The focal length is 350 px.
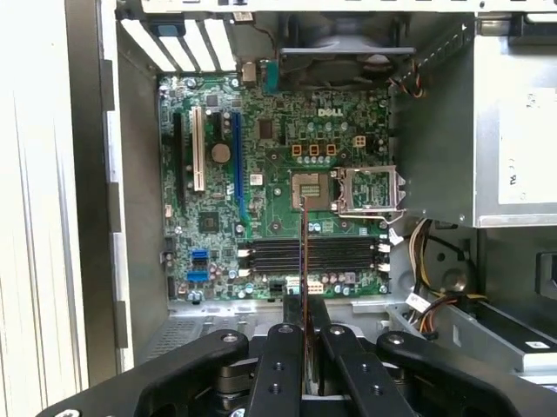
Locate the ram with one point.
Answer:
(305, 248)

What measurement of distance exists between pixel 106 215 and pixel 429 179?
0.839ft

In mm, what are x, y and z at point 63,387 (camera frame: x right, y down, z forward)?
(-249, 203, 393)

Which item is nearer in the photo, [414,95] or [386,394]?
[386,394]

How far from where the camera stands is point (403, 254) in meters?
0.390

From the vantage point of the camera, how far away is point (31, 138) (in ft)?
1.229

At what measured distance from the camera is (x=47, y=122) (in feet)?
1.224

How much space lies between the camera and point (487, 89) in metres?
0.229

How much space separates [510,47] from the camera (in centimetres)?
22.7

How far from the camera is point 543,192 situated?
0.773ft

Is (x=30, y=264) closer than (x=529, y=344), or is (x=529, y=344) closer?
(x=529, y=344)

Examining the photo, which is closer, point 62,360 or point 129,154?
point 129,154

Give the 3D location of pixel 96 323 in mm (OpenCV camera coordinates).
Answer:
(-117, 71, 218)

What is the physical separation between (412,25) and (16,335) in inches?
19.74

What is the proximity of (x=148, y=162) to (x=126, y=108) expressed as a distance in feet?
0.200

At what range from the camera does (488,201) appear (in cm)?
23.5

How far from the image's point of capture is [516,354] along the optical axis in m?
0.248

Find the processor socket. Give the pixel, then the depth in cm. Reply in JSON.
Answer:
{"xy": [310, 187], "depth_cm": 37.1}

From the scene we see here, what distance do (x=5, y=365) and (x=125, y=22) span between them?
0.400 metres
